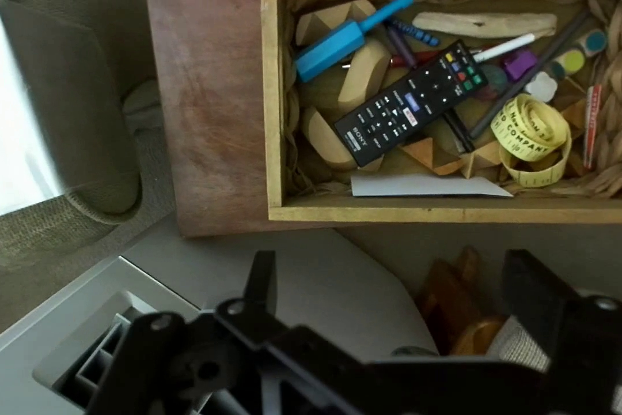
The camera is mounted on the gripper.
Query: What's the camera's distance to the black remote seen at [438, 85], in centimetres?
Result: I'd say 36.2 cm.
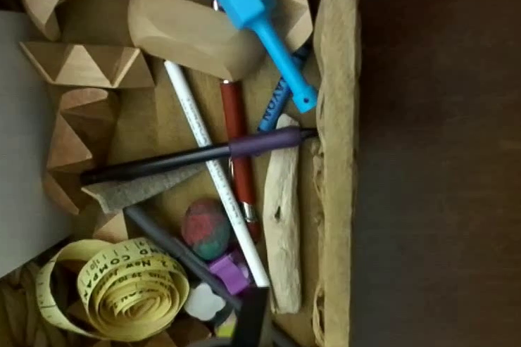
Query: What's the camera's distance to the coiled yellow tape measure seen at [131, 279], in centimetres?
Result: I'd say 28.7 cm.
